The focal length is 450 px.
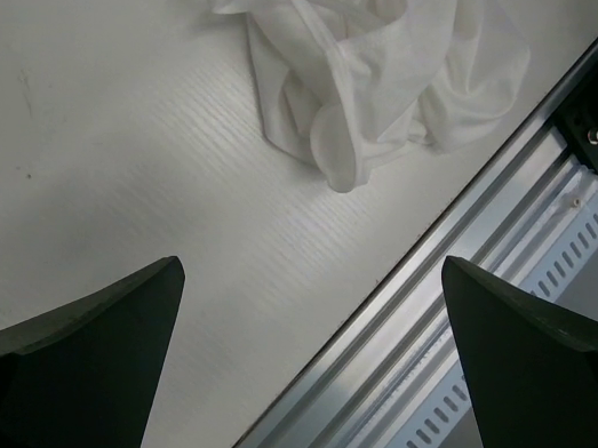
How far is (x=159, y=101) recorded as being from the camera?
10.20 inches

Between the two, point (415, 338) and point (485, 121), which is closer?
point (485, 121)

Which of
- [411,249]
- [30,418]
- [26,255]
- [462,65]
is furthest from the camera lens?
[411,249]

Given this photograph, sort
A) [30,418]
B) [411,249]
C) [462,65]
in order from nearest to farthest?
[30,418] < [462,65] < [411,249]

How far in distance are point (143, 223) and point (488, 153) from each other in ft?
0.810

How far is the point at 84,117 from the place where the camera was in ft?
0.817

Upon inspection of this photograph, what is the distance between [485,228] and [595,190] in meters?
0.114

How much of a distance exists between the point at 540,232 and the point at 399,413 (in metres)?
0.178

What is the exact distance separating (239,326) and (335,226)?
0.293 ft

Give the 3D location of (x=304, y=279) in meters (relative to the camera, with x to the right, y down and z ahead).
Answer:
(0.004, 0.036, 0.297)

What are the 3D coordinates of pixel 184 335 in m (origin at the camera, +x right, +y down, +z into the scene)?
(-0.070, 0.068, 0.279)

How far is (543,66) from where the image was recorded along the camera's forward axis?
33.5cm

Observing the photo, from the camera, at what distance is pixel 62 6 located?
23.9 centimetres

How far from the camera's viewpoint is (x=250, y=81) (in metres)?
0.273

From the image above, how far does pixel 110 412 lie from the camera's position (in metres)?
0.102

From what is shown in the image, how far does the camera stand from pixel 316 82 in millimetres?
261

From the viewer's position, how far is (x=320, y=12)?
254 mm

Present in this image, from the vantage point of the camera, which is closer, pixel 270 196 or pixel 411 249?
pixel 270 196

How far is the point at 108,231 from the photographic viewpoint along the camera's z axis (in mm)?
260

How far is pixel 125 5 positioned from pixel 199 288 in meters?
0.168

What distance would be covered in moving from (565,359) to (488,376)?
0.038m

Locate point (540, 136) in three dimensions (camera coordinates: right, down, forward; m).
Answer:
(0.189, -0.068, 0.340)

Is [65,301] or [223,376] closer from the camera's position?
[65,301]
